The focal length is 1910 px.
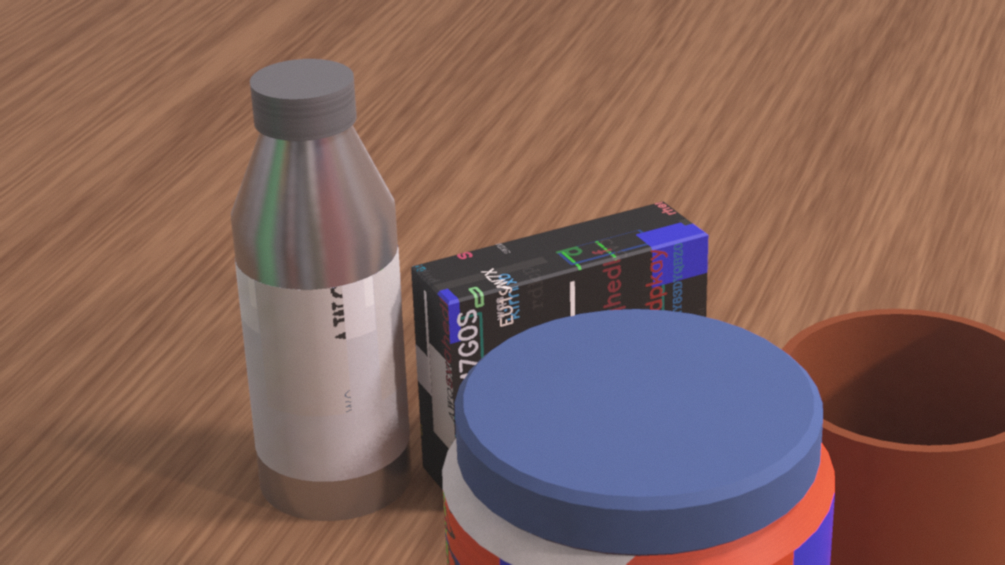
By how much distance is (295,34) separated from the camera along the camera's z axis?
38.04 inches

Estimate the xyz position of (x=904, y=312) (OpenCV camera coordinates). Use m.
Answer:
(0.115, 0.009, 0.546)

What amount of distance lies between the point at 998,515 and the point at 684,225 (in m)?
0.149

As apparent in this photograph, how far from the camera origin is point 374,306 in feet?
1.870

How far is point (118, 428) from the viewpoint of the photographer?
649 mm

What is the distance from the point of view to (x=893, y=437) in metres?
0.566

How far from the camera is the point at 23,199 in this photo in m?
0.807

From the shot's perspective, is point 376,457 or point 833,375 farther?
point 376,457

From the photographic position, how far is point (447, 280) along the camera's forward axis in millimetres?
577

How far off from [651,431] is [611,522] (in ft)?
0.091

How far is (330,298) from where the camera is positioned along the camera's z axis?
0.561 metres

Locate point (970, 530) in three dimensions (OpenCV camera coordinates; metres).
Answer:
(0.122, 0.064, 0.497)

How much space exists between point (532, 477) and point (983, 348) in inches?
7.64

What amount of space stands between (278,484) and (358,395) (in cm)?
4.4

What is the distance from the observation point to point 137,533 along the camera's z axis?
0.596 meters

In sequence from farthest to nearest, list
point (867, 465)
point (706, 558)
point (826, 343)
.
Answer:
point (826, 343)
point (867, 465)
point (706, 558)

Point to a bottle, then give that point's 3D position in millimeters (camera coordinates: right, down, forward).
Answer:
[320, 301], at (-53, 6, 561)

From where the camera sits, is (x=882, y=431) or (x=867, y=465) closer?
(x=867, y=465)
